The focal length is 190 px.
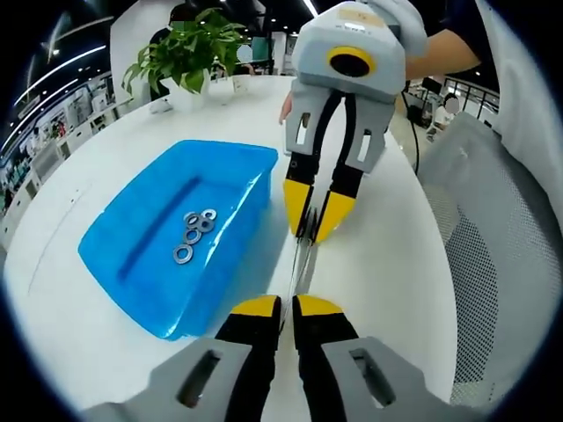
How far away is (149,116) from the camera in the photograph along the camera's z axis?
483 millimetres

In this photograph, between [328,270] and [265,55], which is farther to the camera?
[265,55]

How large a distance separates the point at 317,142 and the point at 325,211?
0.179 ft

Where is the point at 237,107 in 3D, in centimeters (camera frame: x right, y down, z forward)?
(-13.7, -29.7, 45.8)

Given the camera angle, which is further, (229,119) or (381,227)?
(229,119)

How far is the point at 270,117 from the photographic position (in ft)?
1.285

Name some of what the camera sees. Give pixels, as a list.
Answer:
- chair (493, 265)

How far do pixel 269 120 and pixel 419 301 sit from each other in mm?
415

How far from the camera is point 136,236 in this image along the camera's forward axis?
139 millimetres

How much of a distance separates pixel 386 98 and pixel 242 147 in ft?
0.448

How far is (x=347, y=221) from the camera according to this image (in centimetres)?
18.1

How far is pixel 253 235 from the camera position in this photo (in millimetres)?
164

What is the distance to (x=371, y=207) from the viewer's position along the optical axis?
19.8 cm

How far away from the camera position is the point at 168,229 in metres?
0.157

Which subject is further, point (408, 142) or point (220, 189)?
point (408, 142)

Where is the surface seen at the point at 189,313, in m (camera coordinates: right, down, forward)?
(-0.048, 0.051, 0.075)

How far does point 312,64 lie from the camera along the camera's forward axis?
87 mm

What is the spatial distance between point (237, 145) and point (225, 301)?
0.142 metres
